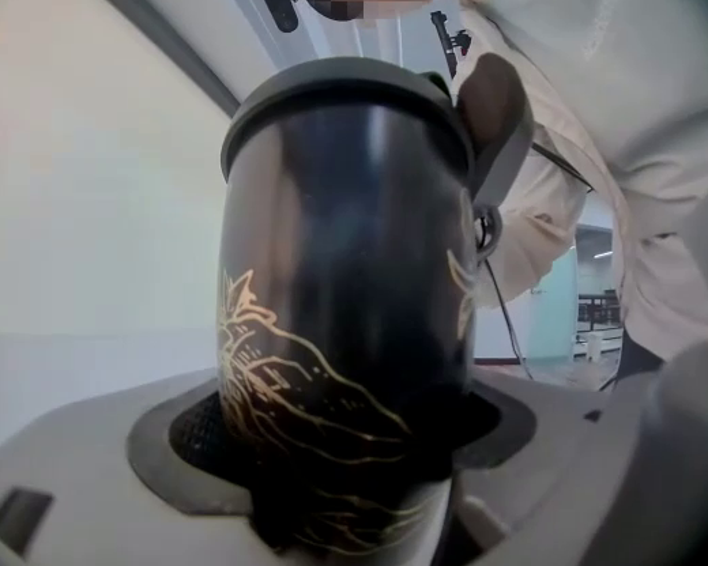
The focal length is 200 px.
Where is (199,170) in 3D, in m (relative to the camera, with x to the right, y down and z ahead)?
(-0.711, -0.509, 0.712)

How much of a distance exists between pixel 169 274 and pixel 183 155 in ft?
1.70

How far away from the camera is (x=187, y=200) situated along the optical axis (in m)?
0.69

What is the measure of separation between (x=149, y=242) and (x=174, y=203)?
202 millimetres

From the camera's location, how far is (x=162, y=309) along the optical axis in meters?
0.63

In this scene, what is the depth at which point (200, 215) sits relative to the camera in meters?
0.77

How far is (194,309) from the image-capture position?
0.79 m

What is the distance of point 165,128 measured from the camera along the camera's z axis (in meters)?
0.49

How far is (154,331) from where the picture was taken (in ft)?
1.95

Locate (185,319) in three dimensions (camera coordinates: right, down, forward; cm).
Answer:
(-74.0, 17.8, 74.7)

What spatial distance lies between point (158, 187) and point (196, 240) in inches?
11.48

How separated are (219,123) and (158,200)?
558 mm

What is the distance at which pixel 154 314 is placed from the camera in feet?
1.95

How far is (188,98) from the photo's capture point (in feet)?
1.74

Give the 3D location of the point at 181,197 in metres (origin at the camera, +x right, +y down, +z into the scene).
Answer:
(-0.730, -0.349, 0.656)

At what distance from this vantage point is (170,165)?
1.859 feet
